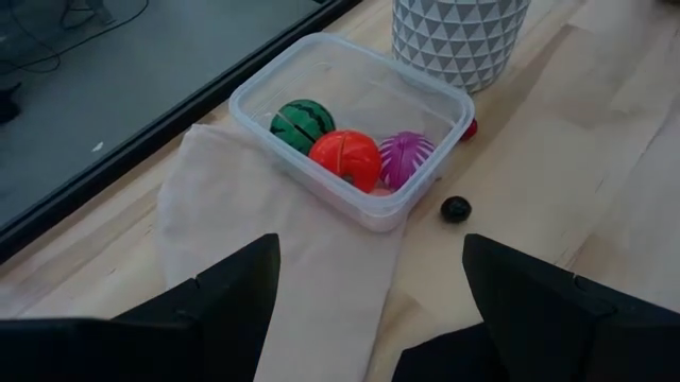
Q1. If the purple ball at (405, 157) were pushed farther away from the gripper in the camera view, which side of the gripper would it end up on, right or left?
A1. Right.

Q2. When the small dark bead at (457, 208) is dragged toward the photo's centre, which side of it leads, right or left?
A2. Left.

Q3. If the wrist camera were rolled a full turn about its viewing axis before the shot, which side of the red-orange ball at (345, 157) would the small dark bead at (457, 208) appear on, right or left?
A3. Right.

